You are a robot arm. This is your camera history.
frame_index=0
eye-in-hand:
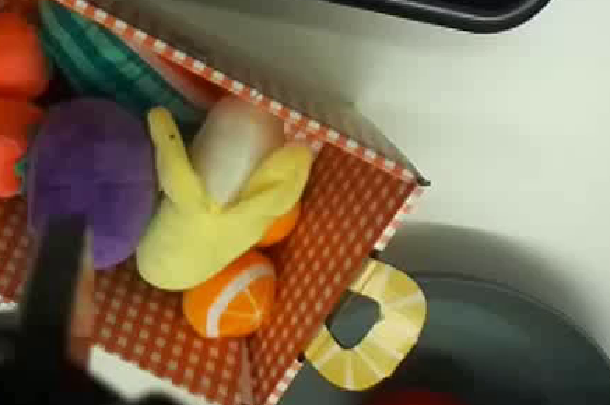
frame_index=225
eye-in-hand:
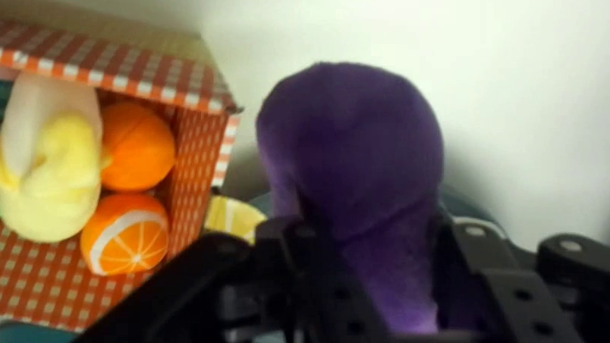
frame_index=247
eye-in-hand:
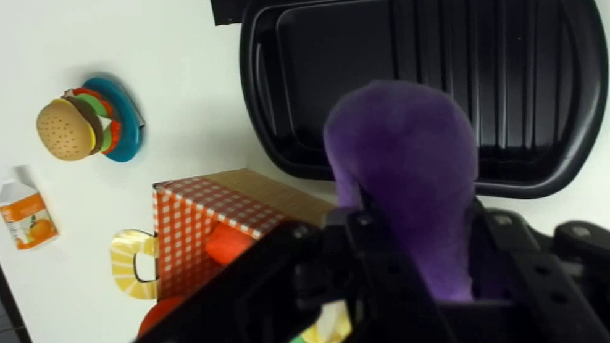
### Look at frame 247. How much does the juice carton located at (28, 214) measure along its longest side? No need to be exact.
10 centimeters

